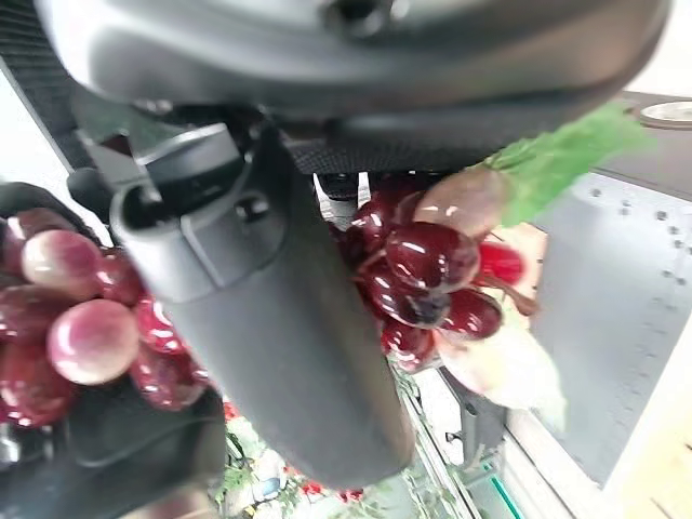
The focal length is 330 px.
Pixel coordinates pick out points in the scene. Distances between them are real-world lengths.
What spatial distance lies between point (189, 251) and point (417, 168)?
53 mm

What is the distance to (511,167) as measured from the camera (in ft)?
0.259

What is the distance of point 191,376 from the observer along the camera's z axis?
92mm

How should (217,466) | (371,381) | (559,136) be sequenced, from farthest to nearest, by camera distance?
(217,466), (559,136), (371,381)

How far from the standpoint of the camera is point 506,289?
0.100 meters

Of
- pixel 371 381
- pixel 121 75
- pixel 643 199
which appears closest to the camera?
pixel 121 75

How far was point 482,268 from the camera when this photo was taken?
0.335 ft

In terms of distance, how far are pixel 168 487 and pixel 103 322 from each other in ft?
0.216

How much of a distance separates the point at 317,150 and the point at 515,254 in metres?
0.071

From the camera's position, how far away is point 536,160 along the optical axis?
8.2cm

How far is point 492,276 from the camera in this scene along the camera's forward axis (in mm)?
102

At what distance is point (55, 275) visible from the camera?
0.290 ft

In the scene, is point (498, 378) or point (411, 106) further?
point (498, 378)

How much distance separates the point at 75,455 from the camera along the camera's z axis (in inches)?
4.48

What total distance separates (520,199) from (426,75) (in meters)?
0.051

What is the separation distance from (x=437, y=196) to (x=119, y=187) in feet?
0.212

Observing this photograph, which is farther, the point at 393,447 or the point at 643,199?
the point at 643,199

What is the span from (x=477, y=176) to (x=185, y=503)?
0.137m

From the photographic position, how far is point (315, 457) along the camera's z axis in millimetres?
67

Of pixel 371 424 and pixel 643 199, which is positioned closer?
pixel 371 424

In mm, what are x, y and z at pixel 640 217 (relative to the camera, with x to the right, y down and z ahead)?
(391, -66, 423)

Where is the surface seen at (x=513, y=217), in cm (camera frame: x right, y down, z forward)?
(4.3, -1.3, 8.2)

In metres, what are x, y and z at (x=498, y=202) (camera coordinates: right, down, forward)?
(0.037, -0.015, 0.077)
